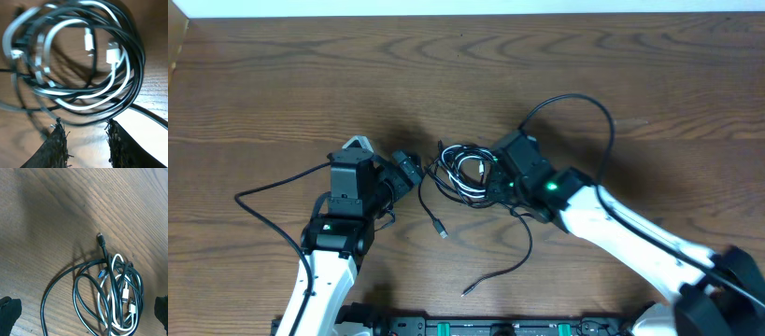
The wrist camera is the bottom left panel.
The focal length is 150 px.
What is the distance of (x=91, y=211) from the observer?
0.839 ft

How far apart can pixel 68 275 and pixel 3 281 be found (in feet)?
0.280

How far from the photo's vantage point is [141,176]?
0.335 metres

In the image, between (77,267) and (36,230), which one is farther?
(77,267)

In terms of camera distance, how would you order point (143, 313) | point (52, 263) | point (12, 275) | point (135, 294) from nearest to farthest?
point (12, 275) → point (52, 263) → point (135, 294) → point (143, 313)

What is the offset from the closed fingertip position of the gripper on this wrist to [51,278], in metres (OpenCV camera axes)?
(-0.048, 0.004, 0.118)

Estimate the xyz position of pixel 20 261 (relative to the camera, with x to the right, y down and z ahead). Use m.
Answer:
(-0.080, 0.012, 0.194)

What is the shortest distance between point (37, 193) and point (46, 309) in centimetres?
15.9

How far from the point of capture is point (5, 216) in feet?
0.616

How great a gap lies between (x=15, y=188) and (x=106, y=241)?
0.161 m

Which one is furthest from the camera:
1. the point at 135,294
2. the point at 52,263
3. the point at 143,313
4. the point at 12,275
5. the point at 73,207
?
the point at 143,313

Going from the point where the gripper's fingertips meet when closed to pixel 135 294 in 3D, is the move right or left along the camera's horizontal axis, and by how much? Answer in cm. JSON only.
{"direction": "right", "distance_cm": 9.6}

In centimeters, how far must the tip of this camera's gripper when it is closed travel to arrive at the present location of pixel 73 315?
14.7

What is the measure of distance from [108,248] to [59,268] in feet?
0.322

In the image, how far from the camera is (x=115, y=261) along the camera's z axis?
0.863ft

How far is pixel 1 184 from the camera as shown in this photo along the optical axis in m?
0.188

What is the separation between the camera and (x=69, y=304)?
225mm

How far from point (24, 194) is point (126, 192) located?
19.9 centimetres

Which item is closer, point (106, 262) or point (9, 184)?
point (9, 184)

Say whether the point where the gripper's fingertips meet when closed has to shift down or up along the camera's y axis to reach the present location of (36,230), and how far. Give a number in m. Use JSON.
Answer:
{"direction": "up", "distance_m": 0.063}

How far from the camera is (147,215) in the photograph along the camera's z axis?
336 millimetres

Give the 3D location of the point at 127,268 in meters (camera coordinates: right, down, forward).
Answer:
(0.077, 0.030, 0.267)

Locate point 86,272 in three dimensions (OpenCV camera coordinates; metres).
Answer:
(0.004, 0.033, 0.244)

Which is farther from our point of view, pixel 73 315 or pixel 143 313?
pixel 143 313

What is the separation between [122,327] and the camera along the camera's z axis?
25.6cm

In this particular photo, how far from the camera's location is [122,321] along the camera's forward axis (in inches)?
9.86

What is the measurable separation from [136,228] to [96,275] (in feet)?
0.454
